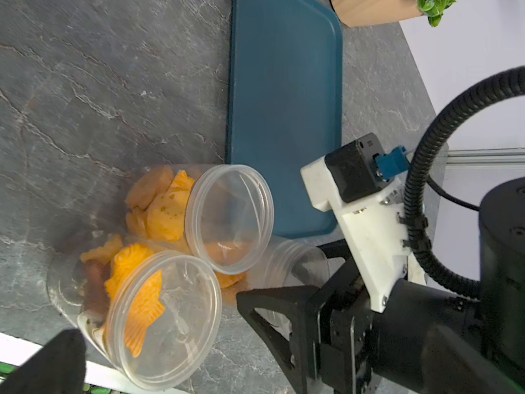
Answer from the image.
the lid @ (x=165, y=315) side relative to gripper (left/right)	Left
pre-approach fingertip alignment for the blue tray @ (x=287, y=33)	54 millimeters to the right, then 21 millimeters up
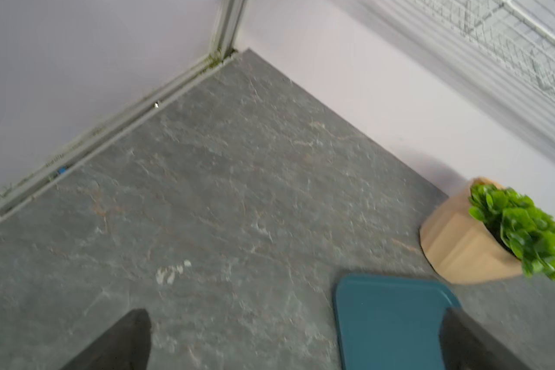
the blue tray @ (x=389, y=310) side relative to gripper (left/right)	Right
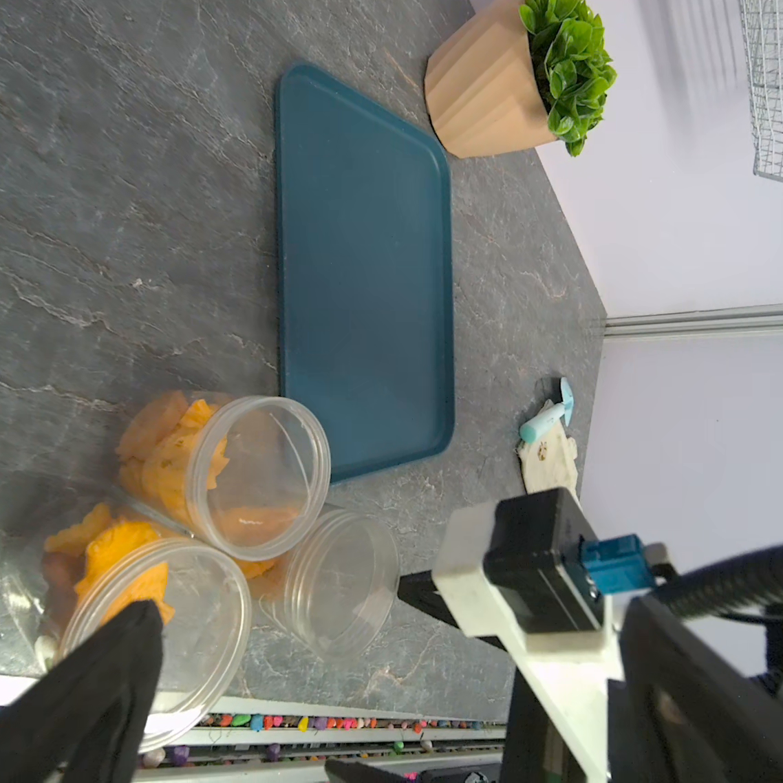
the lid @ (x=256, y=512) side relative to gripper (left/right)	Left
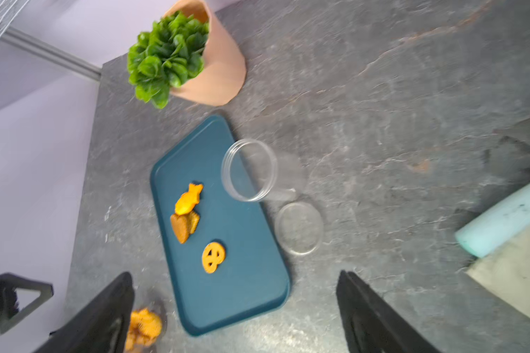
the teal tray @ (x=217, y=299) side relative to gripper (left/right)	Left
